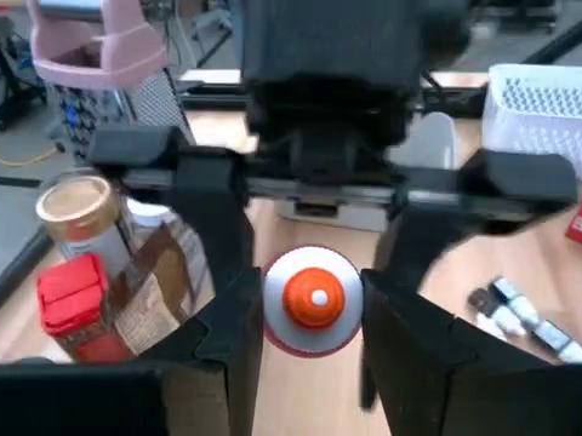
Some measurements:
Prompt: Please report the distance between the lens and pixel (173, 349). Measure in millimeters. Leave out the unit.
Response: 62

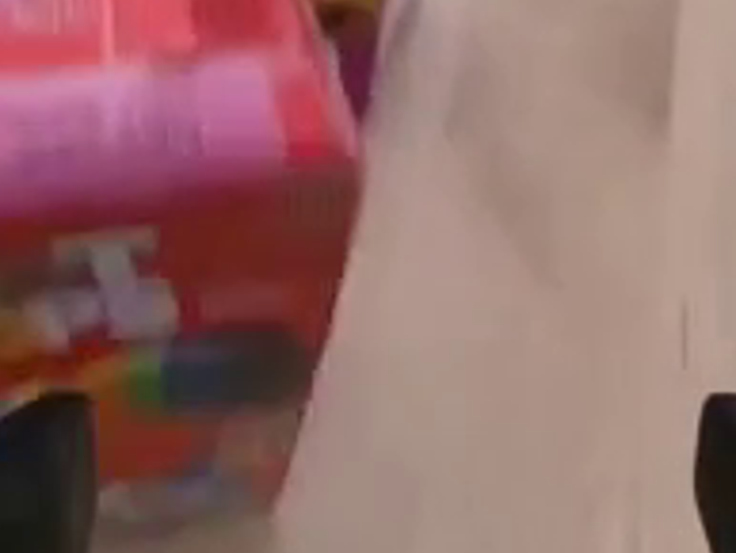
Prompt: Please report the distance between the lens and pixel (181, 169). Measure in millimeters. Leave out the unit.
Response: 108

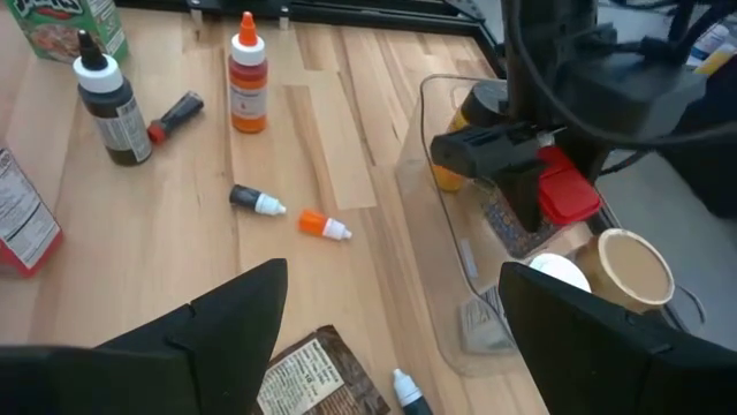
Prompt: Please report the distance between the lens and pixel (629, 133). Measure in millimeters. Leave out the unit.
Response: 214

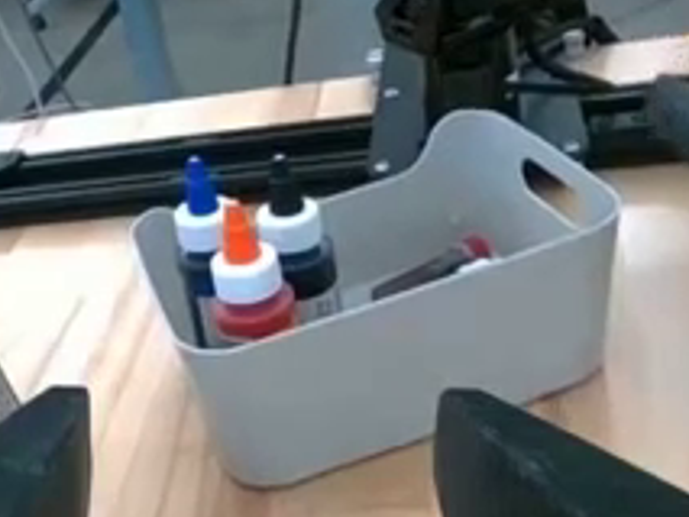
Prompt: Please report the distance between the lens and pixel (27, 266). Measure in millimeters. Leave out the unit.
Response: 641

